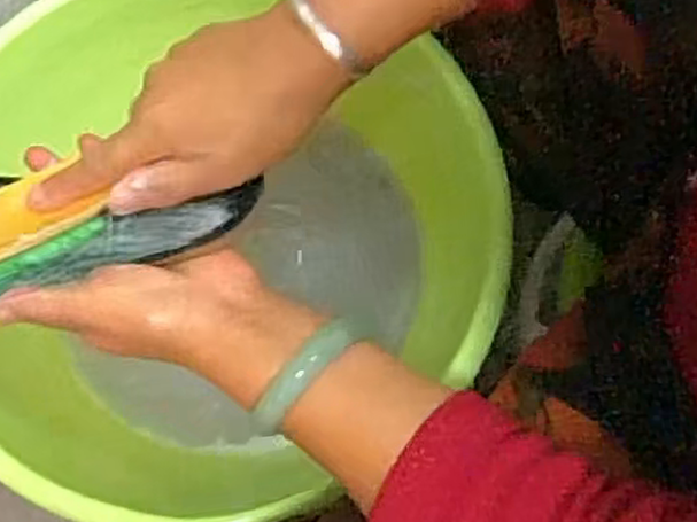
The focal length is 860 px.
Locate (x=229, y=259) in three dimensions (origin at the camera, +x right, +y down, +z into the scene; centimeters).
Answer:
(-5.4, -0.1, 39.9)

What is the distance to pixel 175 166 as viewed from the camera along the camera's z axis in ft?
1.286

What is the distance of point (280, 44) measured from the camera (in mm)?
378

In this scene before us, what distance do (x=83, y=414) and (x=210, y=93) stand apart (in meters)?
0.291

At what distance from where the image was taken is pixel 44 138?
605 mm

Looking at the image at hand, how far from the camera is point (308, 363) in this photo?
0.377 meters

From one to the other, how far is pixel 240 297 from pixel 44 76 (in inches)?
11.08

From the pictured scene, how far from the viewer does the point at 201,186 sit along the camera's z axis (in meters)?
0.393

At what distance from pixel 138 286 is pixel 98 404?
9.34 inches

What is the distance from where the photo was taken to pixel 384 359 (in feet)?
1.236

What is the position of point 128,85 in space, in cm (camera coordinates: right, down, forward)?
(-15.5, -12.4, 61.6)

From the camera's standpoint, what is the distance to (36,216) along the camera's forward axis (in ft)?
1.367

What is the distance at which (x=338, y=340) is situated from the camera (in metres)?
0.381

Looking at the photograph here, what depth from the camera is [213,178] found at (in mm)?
391

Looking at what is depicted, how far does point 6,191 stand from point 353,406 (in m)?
0.199

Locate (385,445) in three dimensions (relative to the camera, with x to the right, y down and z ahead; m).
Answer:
(0.015, 0.076, 0.356)

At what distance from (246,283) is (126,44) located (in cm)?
27.5
